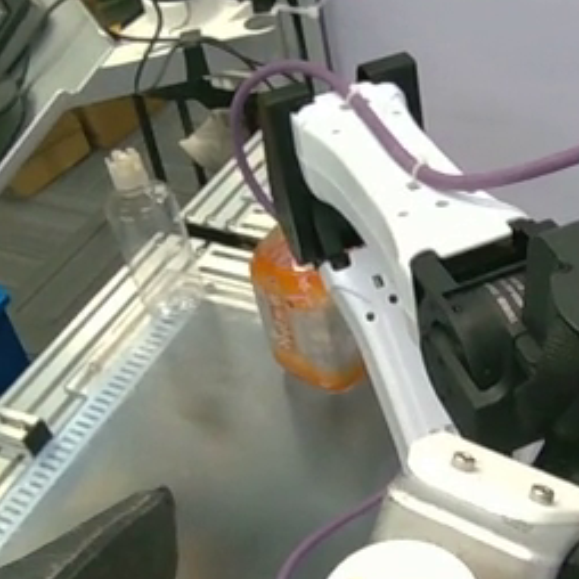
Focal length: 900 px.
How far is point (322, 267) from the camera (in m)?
0.575
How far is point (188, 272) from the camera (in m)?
0.976
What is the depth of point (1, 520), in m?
0.806
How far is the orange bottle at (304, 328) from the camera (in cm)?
85.7
